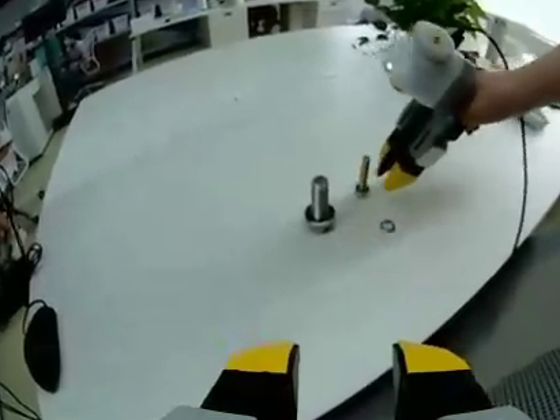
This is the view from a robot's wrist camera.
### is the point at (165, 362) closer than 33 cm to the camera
Yes

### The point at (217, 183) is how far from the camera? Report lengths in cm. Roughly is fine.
42

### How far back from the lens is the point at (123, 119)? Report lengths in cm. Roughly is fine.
65

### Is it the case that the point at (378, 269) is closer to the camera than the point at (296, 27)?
Yes

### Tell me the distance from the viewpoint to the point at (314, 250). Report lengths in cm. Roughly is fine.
32

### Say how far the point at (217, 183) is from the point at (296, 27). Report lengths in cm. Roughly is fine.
353

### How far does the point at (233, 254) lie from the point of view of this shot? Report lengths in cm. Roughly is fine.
33

